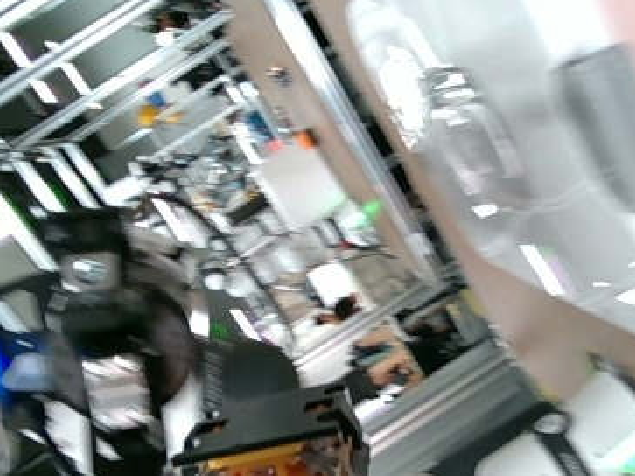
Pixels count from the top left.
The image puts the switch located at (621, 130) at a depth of 10.0 inches.
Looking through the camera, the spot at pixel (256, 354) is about 12.7 inches away.
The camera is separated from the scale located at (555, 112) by 11.3 inches.
